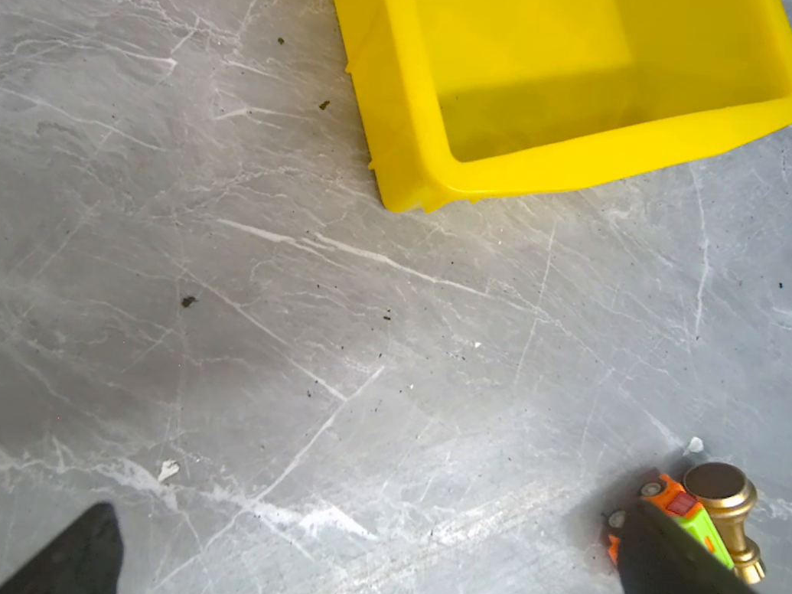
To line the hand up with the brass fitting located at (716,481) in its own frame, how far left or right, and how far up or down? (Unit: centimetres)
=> Right 15 centimetres, down 11 centimetres
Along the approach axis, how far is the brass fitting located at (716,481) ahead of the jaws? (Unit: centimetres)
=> 10 centimetres
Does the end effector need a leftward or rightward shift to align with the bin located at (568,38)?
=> Right
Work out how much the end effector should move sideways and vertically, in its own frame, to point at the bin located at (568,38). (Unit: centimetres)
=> Right 10 centimetres, up 5 centimetres
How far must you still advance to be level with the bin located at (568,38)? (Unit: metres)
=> 0.23 metres
